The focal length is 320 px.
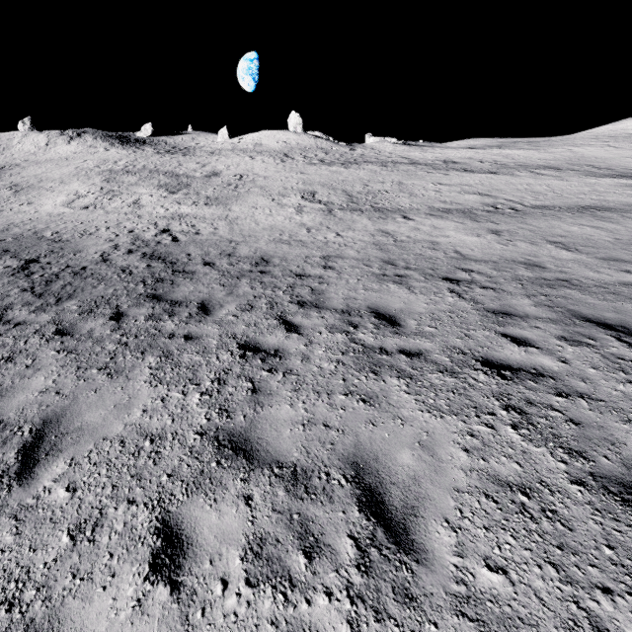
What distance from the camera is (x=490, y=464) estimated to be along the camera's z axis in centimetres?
336

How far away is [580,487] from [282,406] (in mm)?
3303

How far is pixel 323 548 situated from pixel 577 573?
1998 mm

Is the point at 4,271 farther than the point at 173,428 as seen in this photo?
Yes

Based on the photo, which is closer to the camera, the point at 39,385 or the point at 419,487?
the point at 419,487

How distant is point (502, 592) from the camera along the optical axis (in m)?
2.40

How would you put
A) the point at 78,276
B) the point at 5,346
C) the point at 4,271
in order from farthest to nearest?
the point at 4,271 → the point at 78,276 → the point at 5,346

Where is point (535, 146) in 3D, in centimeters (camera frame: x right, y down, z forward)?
(2775, -2139, 3991)

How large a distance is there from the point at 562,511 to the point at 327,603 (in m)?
2.26

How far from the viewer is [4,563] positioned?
9.04 feet

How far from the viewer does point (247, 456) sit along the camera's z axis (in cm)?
362

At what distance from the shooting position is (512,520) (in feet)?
9.33

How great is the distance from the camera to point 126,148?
49375 mm

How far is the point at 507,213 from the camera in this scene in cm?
1552

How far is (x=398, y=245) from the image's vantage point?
39.4 feet

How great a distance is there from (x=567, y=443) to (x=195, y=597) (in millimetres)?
3993

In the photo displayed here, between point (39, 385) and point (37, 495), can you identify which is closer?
point (37, 495)

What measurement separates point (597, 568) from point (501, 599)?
2.84 feet

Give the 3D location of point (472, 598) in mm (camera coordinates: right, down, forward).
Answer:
(1174, 2123, 2371)

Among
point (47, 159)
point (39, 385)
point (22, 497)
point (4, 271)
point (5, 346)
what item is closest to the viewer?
point (22, 497)

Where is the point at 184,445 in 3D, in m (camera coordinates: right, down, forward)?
(-1.58, 1.56, 3.79)

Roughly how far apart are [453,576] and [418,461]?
1051mm

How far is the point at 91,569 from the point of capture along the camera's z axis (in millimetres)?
2680
